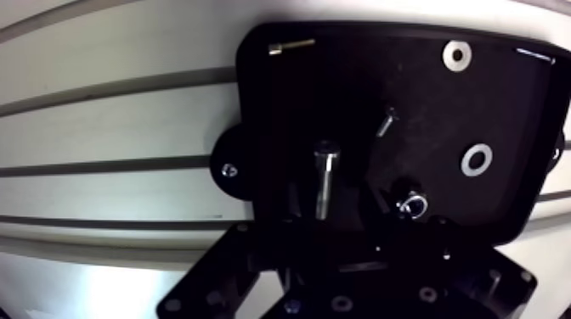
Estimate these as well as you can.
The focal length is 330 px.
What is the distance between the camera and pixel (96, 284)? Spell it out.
twenty-four centimetres

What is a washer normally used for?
It spreads the load of a bolt or nut over a surface.

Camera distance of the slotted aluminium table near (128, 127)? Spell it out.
seventeen centimetres

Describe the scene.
A black tray holding loose metal hardware, including screws and ring-shaped washers, sits on a pale slotted surface. Dark gripper parts reach in from the bottom of the view.

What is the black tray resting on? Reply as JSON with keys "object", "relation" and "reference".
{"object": "black tray", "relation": "on", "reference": "slotted metal table"}

